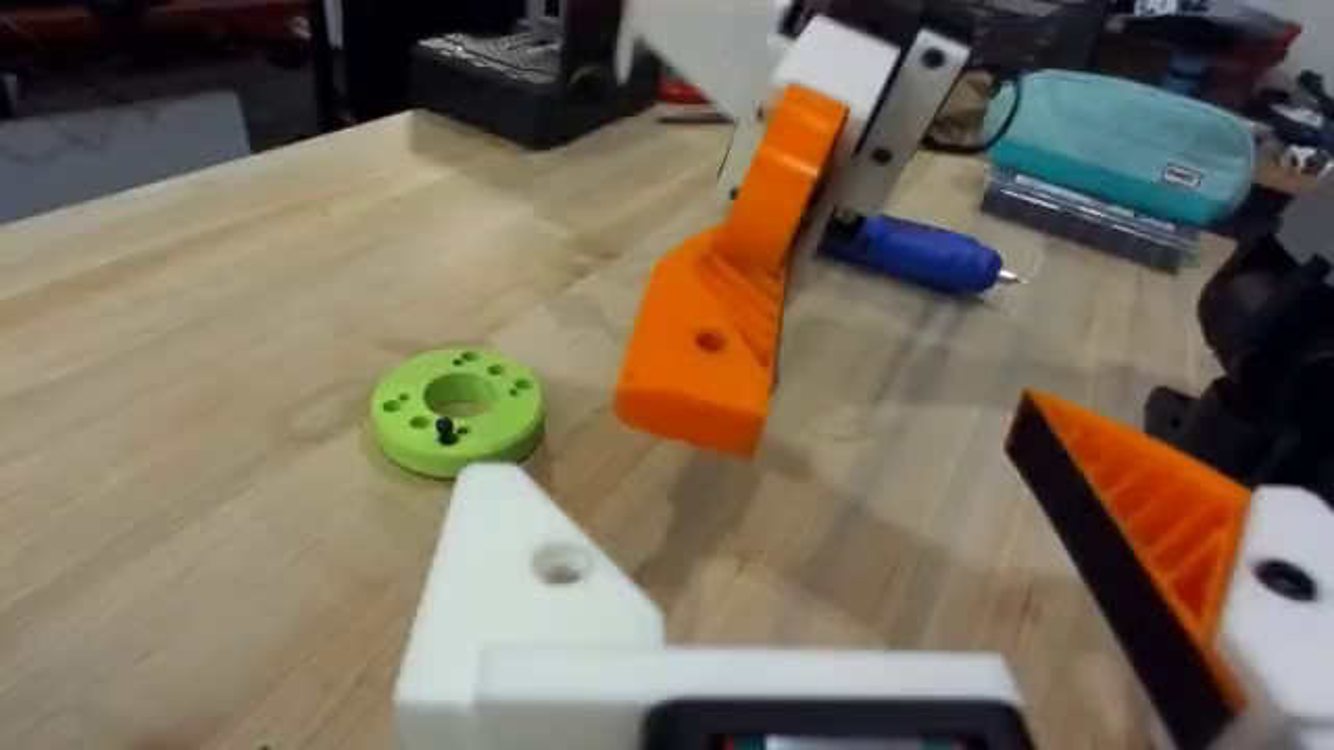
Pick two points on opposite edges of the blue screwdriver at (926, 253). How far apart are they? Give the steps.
Physical size: about 4.3 cm
Edge pixels: (919, 281), (933, 227)
Apparent size = sqrt((933 - 919)^2 + (281 - 227)^2) = 56 px
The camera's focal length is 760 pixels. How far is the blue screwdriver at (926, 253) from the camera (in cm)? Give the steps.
Depth = focal length * physical size / apparent size = 760 * 4.3 / 56 = 58.4 cm
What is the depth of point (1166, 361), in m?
0.576
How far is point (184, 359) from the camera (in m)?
0.421
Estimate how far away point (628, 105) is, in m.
0.826
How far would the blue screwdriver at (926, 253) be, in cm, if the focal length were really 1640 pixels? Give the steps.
Depth = focal length * physical size / apparent size = 1640 * 4.3 / 56 = 125.9 cm
